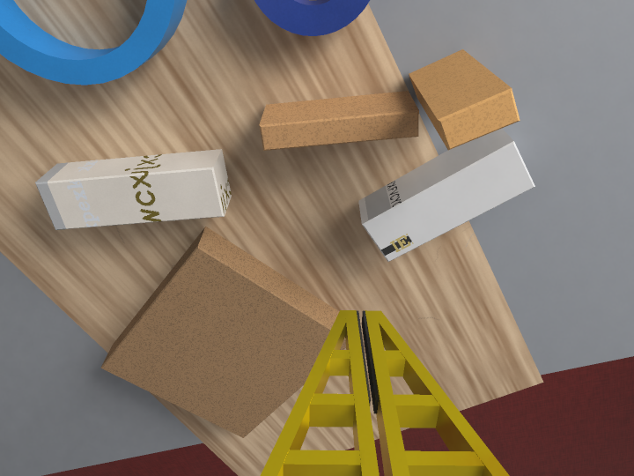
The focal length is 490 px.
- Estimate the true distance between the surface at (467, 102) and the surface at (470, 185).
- Around 7 centimetres.
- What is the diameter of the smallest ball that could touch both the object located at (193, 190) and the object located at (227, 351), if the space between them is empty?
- Around 2 centimetres.
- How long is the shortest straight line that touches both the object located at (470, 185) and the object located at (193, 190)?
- Around 7 centimetres.
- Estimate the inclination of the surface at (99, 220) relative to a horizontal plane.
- Around 1°.
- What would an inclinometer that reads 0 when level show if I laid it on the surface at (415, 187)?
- Around 90°.
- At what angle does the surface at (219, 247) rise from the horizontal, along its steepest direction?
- Around 90°.
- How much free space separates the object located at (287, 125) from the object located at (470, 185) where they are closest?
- Around 3 centimetres.
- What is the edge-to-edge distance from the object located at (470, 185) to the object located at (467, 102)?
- Around 3 centimetres.
